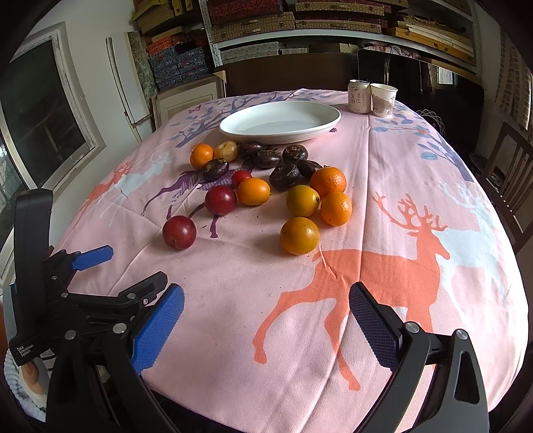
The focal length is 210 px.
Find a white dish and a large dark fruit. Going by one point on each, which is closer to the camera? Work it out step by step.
White dish: pixel (282, 122), depth ~ 42.6 cm
Large dark fruit: pixel (215, 169), depth ~ 30.5 cm
Compare the depths: 30.5 < 42.6
Closer to the camera: large dark fruit
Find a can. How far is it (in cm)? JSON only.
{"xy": [359, 100], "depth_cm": 41.3}
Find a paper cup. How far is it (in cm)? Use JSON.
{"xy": [383, 95], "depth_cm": 36.2}
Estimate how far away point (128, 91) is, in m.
1.009
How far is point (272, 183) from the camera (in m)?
0.266
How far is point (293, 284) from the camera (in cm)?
17.9
